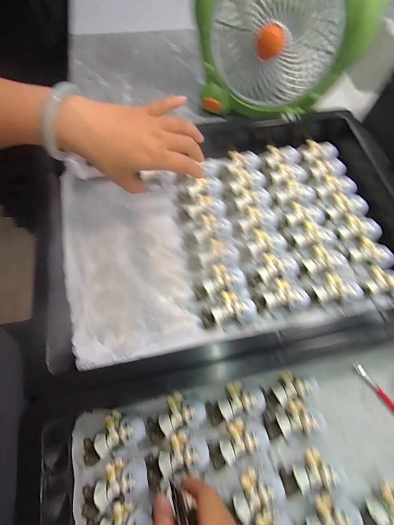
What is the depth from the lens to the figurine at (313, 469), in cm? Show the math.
Opposite edges: (283, 484), (338, 471)
Real size parallel to the image plane ≈ 5.8 cm
Size in pixels = sqrt((338 - 283)^2 + (484 - 471)^2) = 57 px
Focal length ≈ 270 px
Depth = focal length * real size / size in pixels = 270 * 5.8 / 57 = 27.5 cm
